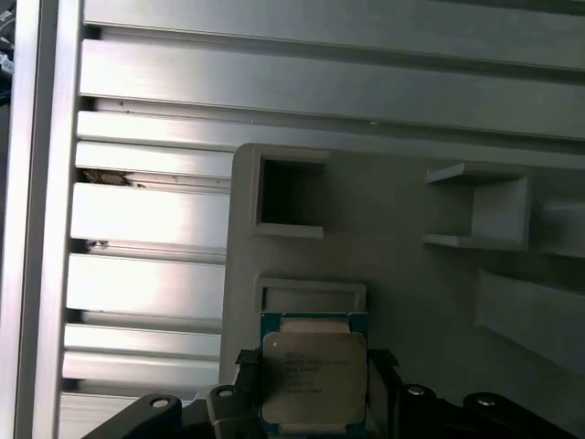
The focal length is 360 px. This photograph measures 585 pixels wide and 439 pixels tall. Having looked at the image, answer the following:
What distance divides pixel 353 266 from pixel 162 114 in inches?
5.36

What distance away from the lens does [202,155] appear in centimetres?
20.2

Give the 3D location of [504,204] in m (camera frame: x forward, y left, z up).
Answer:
(0.172, -0.102, 0.009)

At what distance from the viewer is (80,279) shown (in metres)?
0.202

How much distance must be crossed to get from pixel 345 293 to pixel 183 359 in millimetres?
101

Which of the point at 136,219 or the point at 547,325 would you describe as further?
the point at 136,219

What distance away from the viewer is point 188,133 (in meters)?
0.201

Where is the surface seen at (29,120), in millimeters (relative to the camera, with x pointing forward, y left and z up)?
(197, 145, 57)

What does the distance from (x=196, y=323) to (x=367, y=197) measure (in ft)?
0.391

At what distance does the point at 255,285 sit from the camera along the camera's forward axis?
0.187 metres

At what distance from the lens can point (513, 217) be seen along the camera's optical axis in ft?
0.546

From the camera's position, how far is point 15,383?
20.0 centimetres

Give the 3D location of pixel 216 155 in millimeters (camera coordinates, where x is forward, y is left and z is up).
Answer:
(202, 43, 39)

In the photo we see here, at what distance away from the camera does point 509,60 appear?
205mm

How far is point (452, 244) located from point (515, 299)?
0.139 ft

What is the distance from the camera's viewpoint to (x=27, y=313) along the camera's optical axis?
0.200 meters

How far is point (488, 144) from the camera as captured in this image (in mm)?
208

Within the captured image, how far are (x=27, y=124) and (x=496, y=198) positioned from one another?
25.1 cm

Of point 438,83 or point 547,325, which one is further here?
point 438,83

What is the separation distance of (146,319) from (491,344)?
0.196m

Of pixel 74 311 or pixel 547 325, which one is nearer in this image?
pixel 547 325
